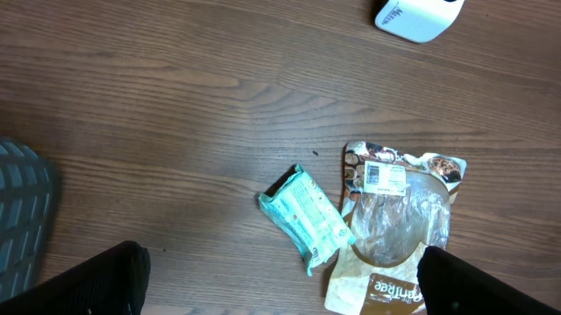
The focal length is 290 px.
### Quick check: fingertips to the teal pack, along the approach axis, how far, in inches? No need to be exact. Return JSON.
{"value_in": 8}

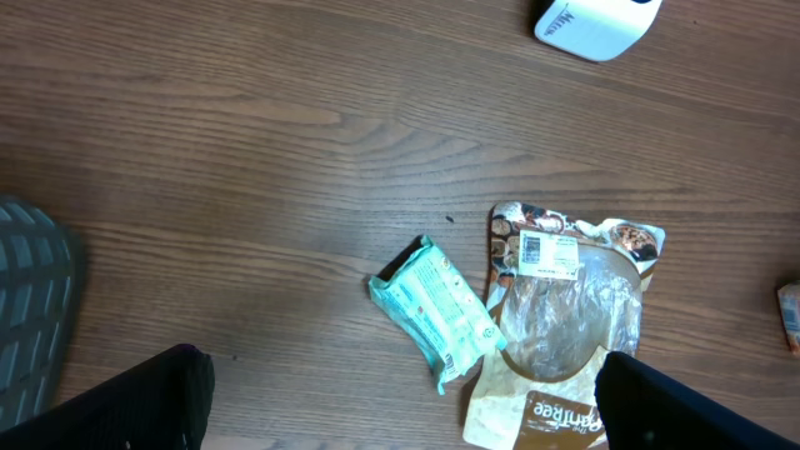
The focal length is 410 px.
### Quick check: fingertips to the teal pack, along the approach axis, how far, in inches? No need to be exact. Return JSON.
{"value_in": 8}

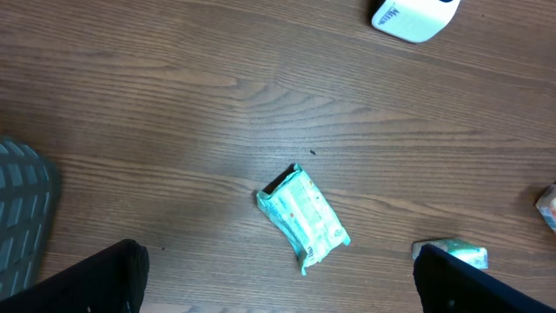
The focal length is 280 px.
### Quick check: fingertips to the teal tissue pack near (292,203), along the approach axis, how far, in inches? No need to be exact. Return JSON.
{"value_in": 8}

